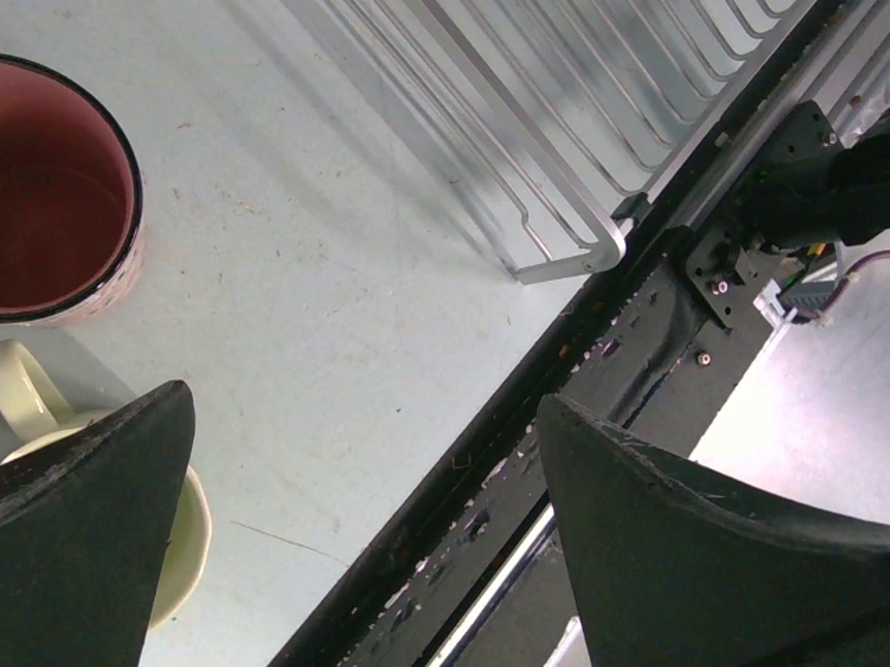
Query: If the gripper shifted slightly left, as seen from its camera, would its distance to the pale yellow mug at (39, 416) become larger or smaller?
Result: smaller
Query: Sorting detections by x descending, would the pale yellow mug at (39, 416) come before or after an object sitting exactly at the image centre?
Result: after
